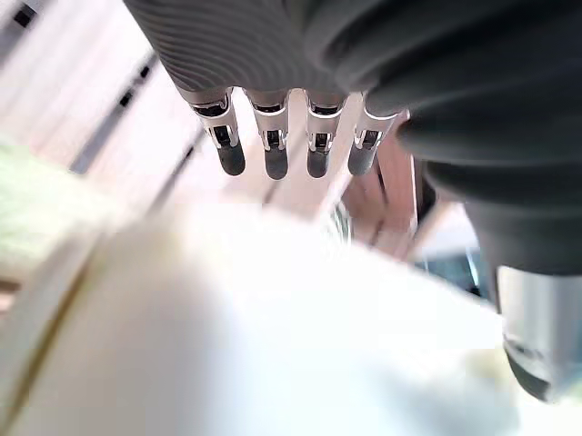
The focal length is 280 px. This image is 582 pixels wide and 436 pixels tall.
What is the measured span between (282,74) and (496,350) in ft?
0.515

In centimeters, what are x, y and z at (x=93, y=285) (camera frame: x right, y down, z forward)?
(-7.3, 1.8, 10.2)

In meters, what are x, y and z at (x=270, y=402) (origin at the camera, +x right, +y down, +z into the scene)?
(-0.007, 0.047, 0.080)

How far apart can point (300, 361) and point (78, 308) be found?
7.7 centimetres

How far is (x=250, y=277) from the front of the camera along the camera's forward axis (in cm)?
11.3

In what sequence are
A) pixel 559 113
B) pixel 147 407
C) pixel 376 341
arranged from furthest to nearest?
pixel 376 341, pixel 147 407, pixel 559 113

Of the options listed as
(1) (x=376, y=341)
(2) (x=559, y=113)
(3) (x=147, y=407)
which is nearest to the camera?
(2) (x=559, y=113)

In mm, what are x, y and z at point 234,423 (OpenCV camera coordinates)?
(-17, 50, 76)

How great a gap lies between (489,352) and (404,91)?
0.470ft

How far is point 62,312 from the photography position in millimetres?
95

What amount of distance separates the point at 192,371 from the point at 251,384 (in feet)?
0.055

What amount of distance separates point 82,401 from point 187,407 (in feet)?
0.097

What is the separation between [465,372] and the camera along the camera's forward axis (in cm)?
13.5

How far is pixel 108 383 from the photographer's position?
7.7cm

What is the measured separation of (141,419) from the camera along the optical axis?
0.241ft

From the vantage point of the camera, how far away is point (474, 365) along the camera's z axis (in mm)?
137

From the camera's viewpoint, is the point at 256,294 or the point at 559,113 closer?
the point at 559,113

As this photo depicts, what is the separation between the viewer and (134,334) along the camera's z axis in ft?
0.281

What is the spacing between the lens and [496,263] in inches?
2.80

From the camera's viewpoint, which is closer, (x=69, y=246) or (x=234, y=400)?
(x=234, y=400)

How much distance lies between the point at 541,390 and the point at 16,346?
0.522 feet

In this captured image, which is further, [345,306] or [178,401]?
[345,306]

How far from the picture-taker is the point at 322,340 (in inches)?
3.79
